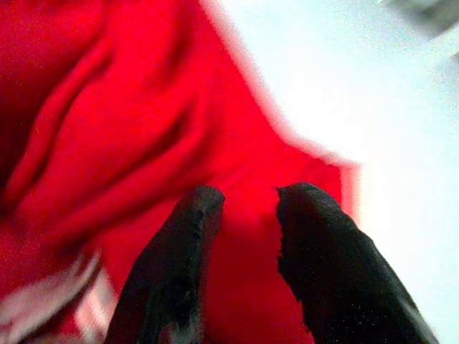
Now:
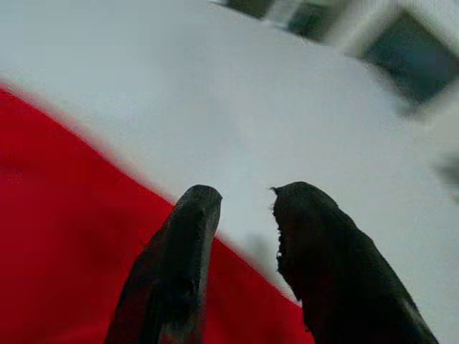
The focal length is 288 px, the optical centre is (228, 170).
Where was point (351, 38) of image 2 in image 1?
out of view
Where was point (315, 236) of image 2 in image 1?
on the gripper
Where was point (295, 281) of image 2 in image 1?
on the gripper
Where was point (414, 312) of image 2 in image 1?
on the gripper
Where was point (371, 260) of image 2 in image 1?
on the gripper
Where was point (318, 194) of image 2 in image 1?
on the gripper
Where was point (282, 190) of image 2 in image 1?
on the gripper
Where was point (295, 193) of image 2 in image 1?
on the gripper
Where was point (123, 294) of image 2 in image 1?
on the gripper
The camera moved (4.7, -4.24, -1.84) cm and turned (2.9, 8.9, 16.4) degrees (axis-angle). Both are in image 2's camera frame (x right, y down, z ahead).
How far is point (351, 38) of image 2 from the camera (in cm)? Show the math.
Match in image 1: out of view, so can't triangulate
Depth ~ 81.9 cm
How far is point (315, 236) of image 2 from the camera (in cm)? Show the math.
Match in image 1: it moves with the camera, so can't triangulate
Depth ~ 7.3 cm
